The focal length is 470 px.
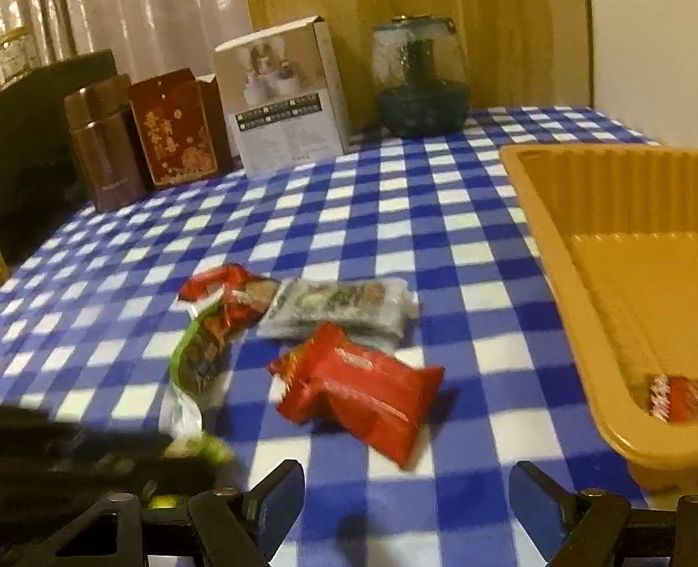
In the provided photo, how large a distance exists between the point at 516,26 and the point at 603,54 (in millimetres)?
139

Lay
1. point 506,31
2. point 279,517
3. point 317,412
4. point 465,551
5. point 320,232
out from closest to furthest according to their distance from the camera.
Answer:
point 279,517
point 465,551
point 317,412
point 320,232
point 506,31

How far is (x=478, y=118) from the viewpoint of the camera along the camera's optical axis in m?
0.655

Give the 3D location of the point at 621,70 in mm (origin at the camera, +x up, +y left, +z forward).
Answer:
(322, -372, 551)

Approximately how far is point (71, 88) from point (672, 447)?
1052mm

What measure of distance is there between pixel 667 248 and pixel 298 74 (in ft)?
1.466

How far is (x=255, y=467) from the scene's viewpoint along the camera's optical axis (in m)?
0.203

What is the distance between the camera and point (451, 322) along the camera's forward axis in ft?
0.870

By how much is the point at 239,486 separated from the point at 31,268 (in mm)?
530

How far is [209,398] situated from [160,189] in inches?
19.84

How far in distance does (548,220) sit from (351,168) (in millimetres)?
360

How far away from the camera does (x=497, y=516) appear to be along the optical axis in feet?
0.512

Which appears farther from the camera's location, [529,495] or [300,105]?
[300,105]

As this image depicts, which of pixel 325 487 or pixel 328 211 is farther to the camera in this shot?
pixel 328 211

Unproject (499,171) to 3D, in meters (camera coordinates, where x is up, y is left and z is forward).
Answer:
(0.118, -0.149, 0.460)

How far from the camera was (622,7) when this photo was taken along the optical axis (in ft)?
1.622

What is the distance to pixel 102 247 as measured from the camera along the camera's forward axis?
0.523 m

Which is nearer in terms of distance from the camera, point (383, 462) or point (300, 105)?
point (383, 462)

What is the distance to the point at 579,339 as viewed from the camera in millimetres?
139

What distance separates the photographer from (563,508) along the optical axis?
83mm

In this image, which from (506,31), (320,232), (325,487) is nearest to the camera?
(325,487)

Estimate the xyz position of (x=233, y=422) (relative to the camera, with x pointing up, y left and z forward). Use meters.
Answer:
(-0.070, 0.061, 0.233)

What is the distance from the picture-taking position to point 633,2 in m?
0.466
